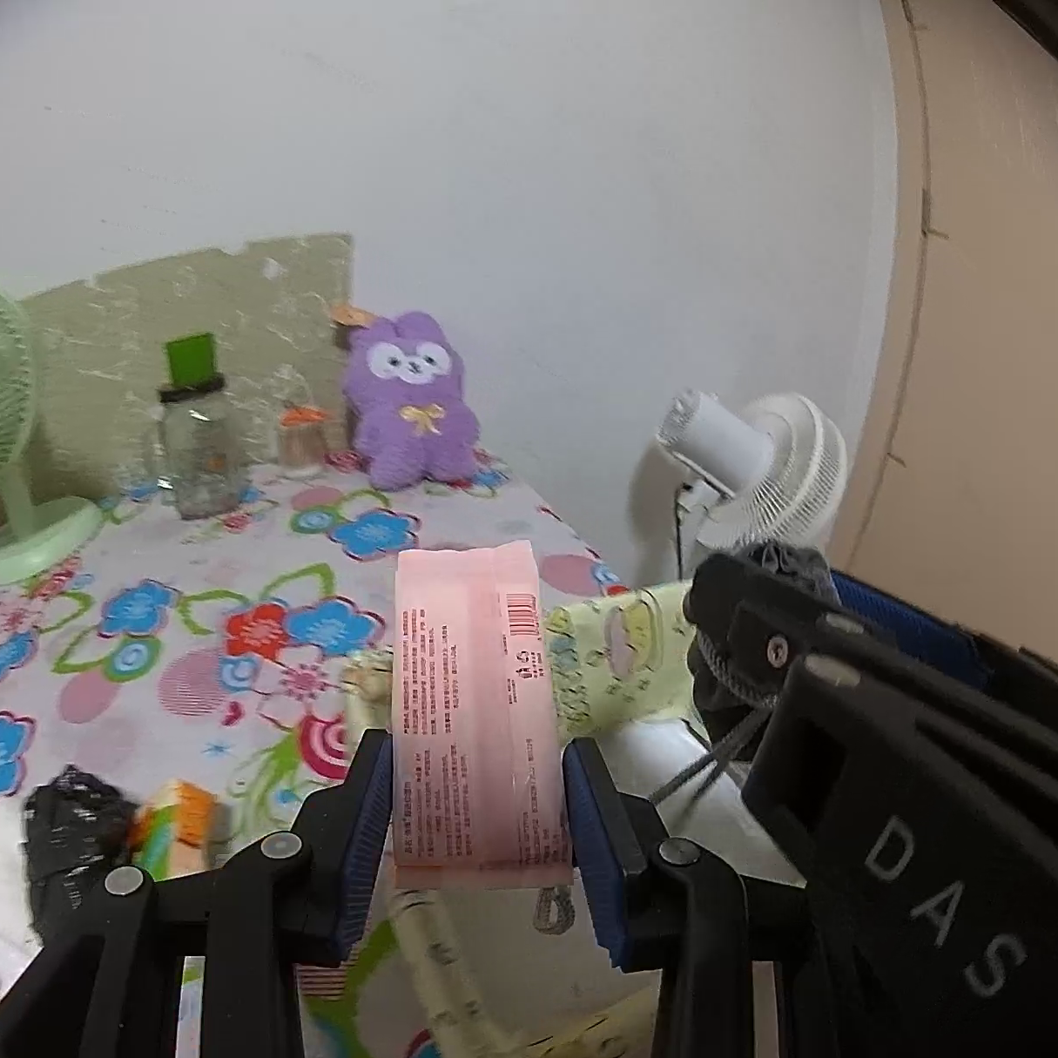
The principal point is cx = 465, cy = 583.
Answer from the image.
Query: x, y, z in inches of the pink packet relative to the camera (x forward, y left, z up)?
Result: (4.5, -0.1, -1.6)
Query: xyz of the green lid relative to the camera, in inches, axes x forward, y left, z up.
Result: (16.6, 10.7, 9.6)
